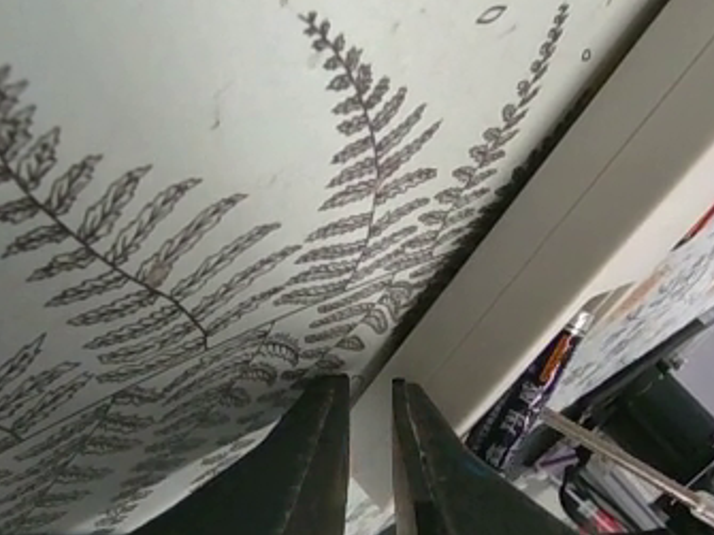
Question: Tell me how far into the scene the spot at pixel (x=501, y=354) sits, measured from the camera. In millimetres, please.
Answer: 142 millimetres

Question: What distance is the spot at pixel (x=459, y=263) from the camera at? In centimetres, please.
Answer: 15.0 centimetres

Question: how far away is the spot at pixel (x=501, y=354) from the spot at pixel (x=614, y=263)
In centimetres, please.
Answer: 2.5 centimetres

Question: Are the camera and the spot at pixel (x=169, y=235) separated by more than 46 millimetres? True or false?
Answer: True

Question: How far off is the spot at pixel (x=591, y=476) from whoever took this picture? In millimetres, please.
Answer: 563 millimetres

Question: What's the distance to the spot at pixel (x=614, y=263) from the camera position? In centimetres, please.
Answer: 13.2 centimetres

